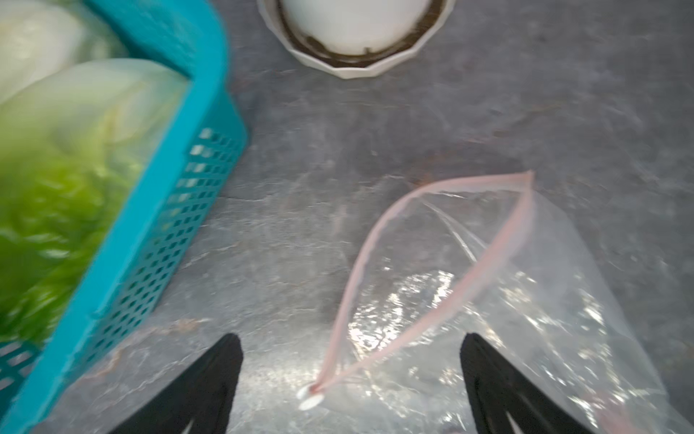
Is the cabbage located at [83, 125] lost if only the right half of the frame is kept?
Answer: yes
To group a napkin with the cabbage, which side of the photo, right or left, should it be placed on?
Answer: left
